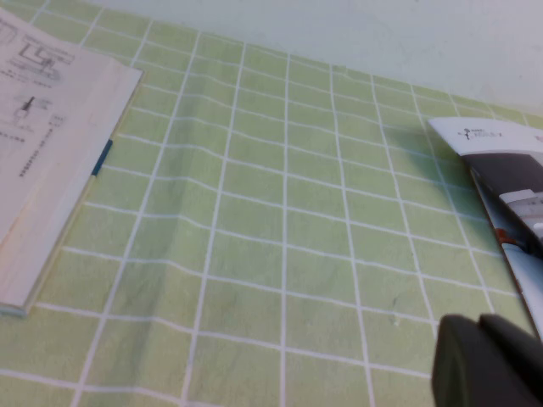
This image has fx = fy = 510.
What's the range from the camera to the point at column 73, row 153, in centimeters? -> 35.1 cm or so.
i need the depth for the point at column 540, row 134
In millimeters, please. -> 492 mm.
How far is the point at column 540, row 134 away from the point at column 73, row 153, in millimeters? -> My estimate is 415 mm.
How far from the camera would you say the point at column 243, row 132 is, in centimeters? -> The depth is 43.0 cm.
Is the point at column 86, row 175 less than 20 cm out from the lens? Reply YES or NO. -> NO
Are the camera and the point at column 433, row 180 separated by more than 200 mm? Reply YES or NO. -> YES
